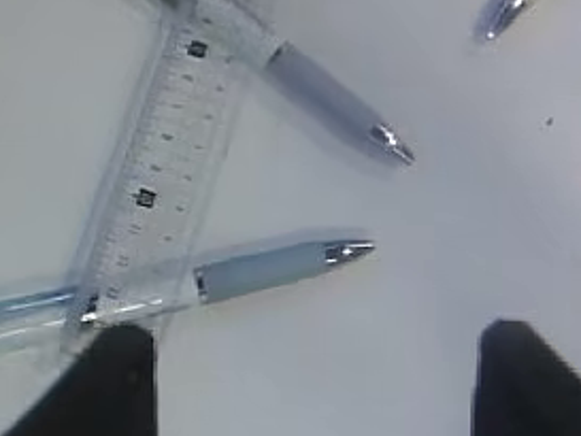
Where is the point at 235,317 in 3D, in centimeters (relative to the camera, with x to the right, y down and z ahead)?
(-1.7, 3.1, 32.9)

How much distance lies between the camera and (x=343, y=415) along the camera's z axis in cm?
32.6

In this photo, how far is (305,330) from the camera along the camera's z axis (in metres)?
0.329

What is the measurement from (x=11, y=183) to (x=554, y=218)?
0.567 ft

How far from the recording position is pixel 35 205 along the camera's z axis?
33.1 centimetres

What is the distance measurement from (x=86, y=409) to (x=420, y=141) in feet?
0.825

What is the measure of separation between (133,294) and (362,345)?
72 millimetres

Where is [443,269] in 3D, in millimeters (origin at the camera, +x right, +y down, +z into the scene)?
(48, 16, 333)

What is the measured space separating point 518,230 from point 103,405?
0.832ft

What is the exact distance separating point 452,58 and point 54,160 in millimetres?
133

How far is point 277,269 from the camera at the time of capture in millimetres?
322

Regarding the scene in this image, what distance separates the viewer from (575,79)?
34.3cm

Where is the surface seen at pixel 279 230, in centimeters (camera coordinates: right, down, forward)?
(-0.3, 0.4, 33.3)

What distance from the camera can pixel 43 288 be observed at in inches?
12.88

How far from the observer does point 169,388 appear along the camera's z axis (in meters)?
0.325

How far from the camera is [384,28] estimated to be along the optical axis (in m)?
0.343

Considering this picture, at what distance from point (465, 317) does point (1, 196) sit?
150mm

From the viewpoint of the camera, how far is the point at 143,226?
328mm
